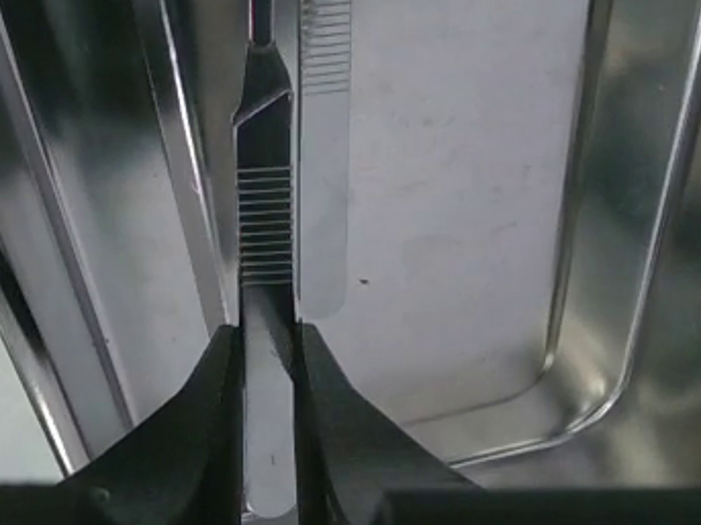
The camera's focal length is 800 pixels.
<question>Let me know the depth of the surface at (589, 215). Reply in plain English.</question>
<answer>The range from the camera to the surface at (589, 215) is 203 mm.</answer>
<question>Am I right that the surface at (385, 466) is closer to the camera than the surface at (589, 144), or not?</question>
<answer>Yes.</answer>
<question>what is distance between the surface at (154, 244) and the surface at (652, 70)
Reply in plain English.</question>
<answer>distance from the surface at (154, 244) to the surface at (652, 70) is roughly 116 mm</answer>
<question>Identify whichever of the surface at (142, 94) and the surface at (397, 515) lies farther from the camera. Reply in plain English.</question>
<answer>Between the surface at (142, 94) and the surface at (397, 515), the greater distance from the camera belongs to the surface at (142, 94).</answer>
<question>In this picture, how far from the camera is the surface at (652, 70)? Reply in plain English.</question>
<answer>The photo places the surface at (652, 70) at a depth of 179 mm.</answer>
